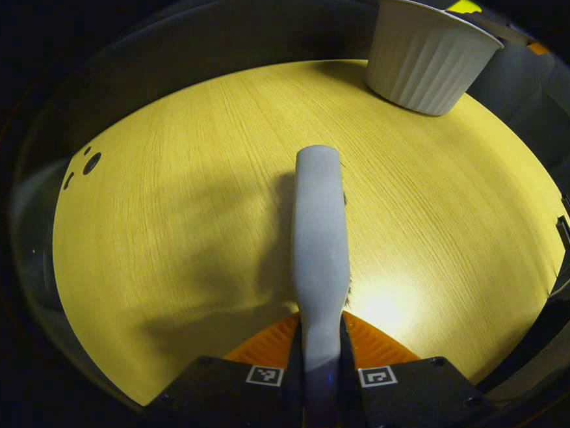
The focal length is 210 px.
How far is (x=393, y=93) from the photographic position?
219 millimetres

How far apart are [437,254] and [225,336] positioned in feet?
0.639

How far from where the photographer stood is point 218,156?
19.0 cm

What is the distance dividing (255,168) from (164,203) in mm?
95

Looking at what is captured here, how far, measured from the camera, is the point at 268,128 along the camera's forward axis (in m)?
0.207

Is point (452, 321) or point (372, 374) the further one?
point (452, 321)

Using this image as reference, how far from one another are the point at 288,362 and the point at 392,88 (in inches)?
13.55

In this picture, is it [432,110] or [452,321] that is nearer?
[452,321]

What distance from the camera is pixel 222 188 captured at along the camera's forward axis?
17.6 centimetres

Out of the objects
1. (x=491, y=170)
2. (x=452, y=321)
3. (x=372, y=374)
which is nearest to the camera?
(x=372, y=374)

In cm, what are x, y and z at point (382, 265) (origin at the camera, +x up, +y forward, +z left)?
(-4.6, 14.5, -7.5)

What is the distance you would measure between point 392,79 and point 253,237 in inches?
11.22

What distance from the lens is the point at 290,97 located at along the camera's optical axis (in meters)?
0.235

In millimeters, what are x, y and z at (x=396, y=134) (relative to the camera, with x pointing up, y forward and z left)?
(109, 204, -127)

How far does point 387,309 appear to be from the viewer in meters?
0.130

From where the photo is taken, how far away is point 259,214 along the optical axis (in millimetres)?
166

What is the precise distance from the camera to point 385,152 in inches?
7.53

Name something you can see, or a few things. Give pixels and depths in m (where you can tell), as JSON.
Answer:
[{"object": "white ribbed garbage bin", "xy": [427, 56]}, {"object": "small broom", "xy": [319, 238]}, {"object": "yellow wood-grain worktop", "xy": [181, 231], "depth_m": 0.162}]
